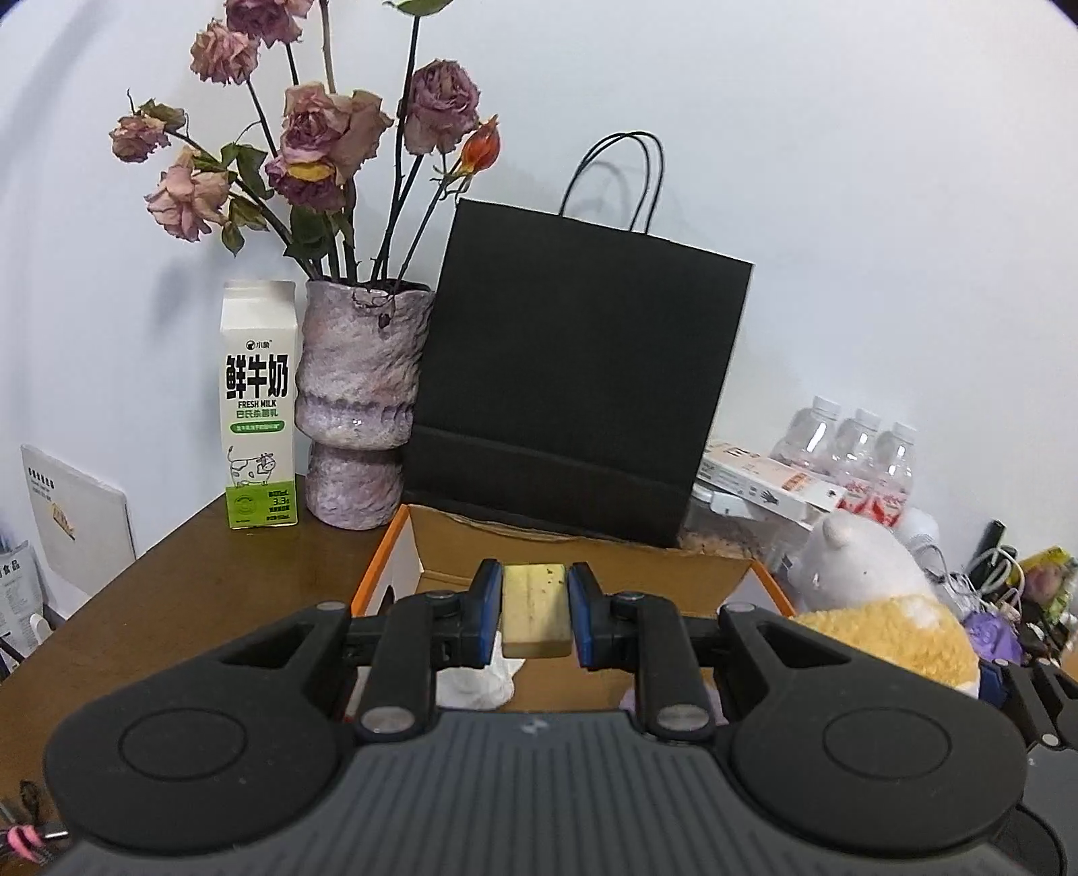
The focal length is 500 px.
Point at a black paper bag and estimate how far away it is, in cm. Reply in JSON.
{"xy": [573, 378], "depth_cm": 41.6}
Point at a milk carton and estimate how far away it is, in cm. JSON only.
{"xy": [260, 405], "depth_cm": 40.5}
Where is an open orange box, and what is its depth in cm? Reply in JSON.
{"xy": [395, 540], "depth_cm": 37.1}
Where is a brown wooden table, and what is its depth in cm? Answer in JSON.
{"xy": [176, 593], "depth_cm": 32.7}
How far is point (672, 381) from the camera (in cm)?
40.3
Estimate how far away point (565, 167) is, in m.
0.457
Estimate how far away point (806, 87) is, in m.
0.389
